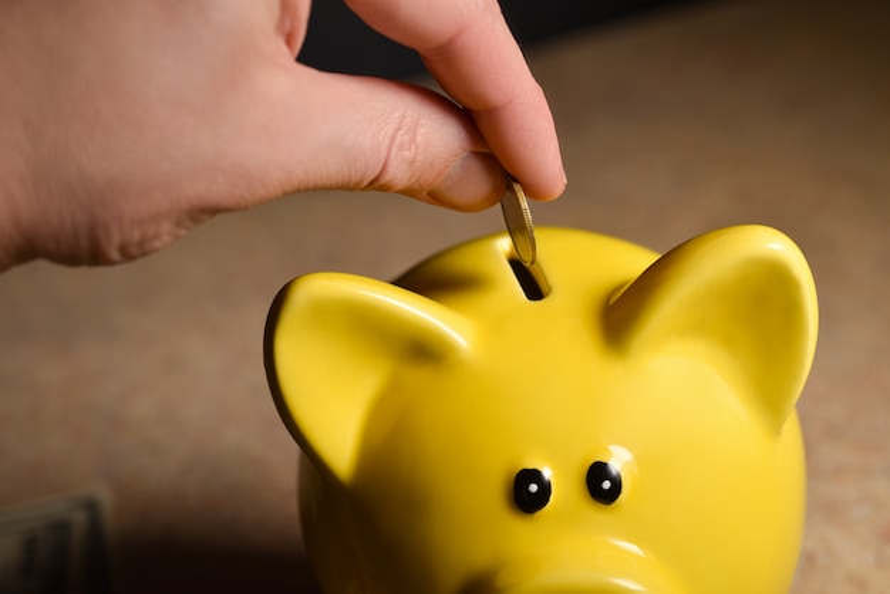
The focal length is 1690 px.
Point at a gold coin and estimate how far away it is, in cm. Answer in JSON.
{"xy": [519, 222], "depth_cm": 36.6}
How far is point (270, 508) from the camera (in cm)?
47.2
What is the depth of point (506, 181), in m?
0.37
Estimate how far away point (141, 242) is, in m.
0.34
